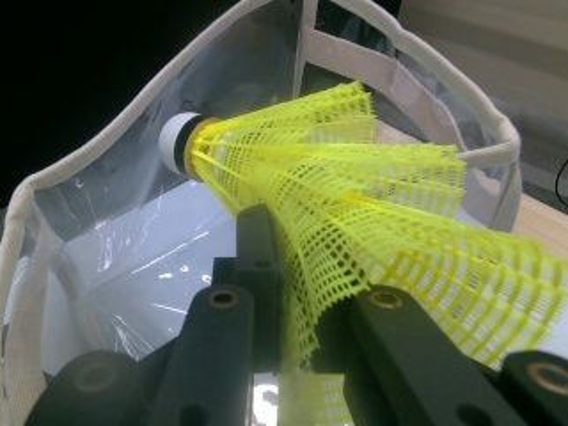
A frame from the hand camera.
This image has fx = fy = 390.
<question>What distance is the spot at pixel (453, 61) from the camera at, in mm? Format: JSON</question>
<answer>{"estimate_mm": 1441}</answer>
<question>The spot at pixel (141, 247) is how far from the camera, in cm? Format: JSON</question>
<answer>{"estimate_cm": 36.3}</answer>
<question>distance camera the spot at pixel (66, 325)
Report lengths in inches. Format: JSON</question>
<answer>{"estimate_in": 11.9}</answer>
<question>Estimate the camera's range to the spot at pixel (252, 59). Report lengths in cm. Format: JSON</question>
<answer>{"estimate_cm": 28.0}</answer>
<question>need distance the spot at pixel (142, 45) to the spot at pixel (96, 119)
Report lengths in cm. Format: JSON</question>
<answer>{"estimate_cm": 25.2}</answer>
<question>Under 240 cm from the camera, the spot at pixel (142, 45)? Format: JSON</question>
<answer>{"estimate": true}</answer>
